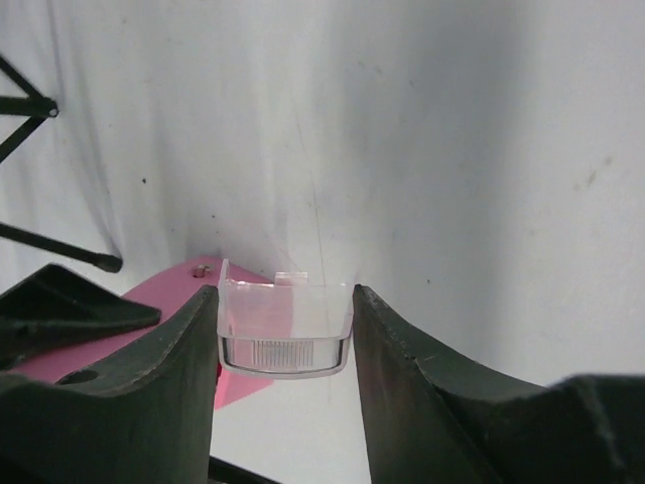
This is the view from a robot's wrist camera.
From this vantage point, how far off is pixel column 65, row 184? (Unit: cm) 47.0 cm
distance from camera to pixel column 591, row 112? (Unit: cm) 23.8 cm
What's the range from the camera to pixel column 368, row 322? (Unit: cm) 11.6 cm
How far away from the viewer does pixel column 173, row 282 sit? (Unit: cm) 33.2 cm
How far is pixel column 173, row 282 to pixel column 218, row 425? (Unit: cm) 17.7 cm
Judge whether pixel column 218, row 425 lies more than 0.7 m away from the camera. no
